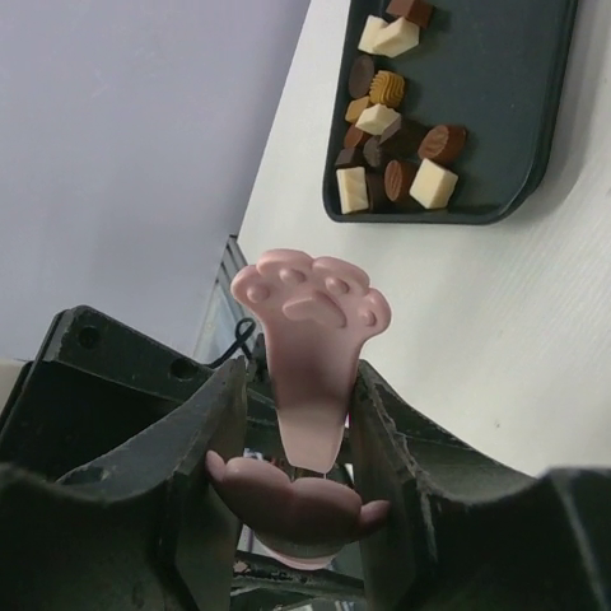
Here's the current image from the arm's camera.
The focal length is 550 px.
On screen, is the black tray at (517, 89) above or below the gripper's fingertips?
Above
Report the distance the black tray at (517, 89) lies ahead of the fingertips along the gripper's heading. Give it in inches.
8.9 in
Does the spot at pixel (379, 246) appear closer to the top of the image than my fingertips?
Yes
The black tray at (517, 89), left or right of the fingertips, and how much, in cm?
Right: 13.0 cm
